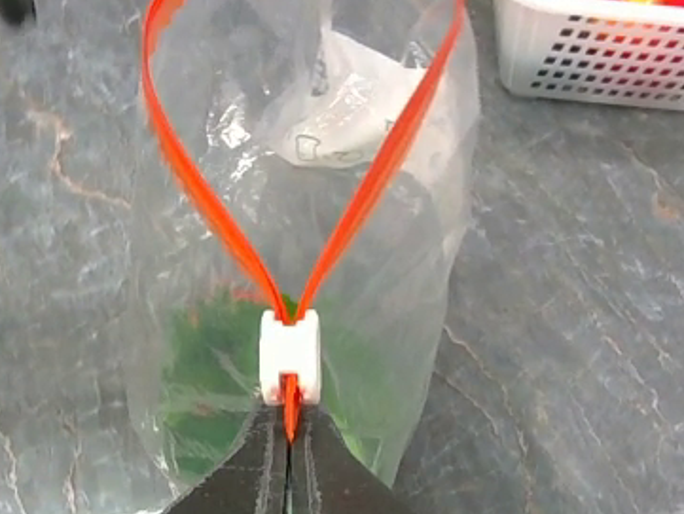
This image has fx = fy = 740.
depth at the white slider @ x=290, y=355 - 12.5 cm
pixel x=523, y=63 vs pixel x=626, y=19 closest - pixel x=626, y=19
range pixel x=535, y=296 to the white slider @ x=290, y=355 - 33.8 cm
pixel x=535, y=296 depth (from camera) - 44.0 cm
depth reading for pixel x=44, y=228 - 43.2 cm
